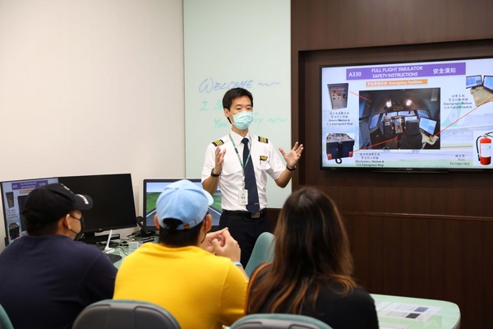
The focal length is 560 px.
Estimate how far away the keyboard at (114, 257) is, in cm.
352.0
